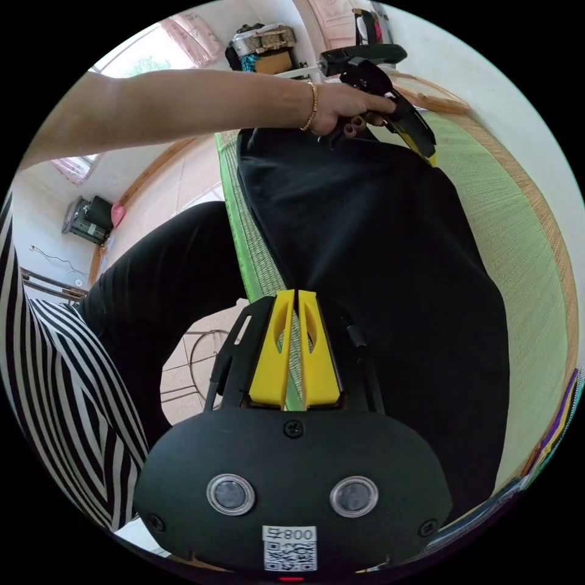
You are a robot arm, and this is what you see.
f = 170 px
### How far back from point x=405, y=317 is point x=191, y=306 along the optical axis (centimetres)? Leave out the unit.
11.4

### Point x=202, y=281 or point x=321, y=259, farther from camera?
point x=202, y=281

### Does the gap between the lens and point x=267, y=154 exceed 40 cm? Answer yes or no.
no

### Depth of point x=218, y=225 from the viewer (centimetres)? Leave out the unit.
27.3

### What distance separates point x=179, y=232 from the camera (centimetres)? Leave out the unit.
24.5

